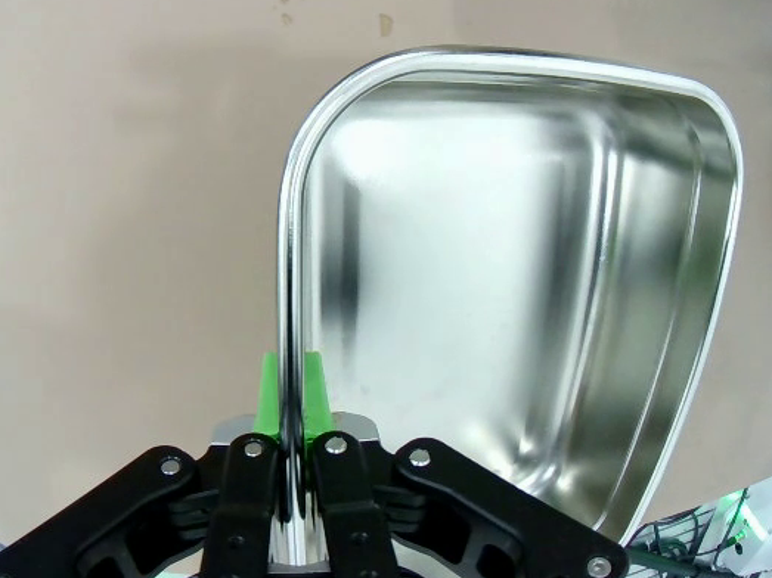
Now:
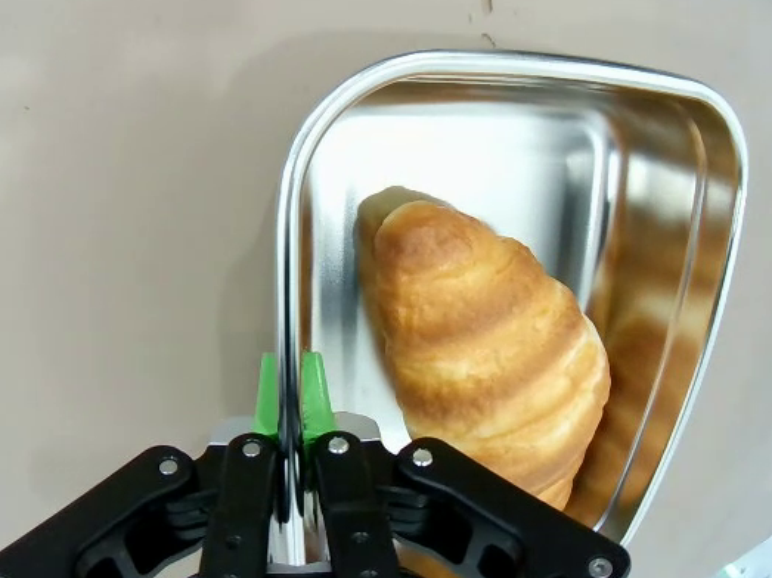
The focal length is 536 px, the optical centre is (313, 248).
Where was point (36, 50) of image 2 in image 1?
[64, 67]
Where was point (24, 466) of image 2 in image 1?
[60, 297]
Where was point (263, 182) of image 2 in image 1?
[171, 117]
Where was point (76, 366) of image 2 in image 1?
[88, 226]
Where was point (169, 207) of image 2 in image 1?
[128, 135]
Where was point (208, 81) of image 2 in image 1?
[141, 72]
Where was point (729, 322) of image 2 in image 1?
hidden
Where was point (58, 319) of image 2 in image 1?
[79, 199]
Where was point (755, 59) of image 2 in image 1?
out of view
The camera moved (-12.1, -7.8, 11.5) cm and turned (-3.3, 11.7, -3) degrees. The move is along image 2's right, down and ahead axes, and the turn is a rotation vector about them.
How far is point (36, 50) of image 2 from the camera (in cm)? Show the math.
Match in image 1: (64, 67)
Lens distortion: too large to triangulate
Depth ≈ 12.9 cm
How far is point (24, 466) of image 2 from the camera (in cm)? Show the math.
Match in image 1: (60, 297)
Lens distortion: too large to triangulate
Depth ≈ 17.0 cm
